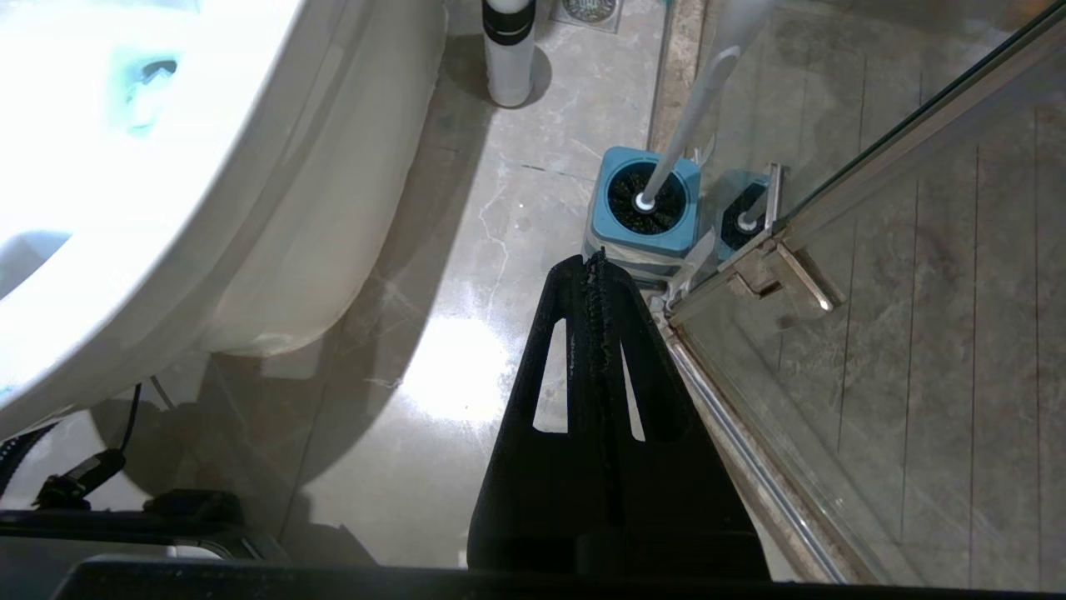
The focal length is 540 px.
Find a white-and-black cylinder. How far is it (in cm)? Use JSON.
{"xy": [510, 50], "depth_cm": 62.9}
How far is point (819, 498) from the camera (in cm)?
54.9
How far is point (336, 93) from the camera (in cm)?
39.3
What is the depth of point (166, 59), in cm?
46.6
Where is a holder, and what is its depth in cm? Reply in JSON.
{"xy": [613, 232], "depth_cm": 51.8}
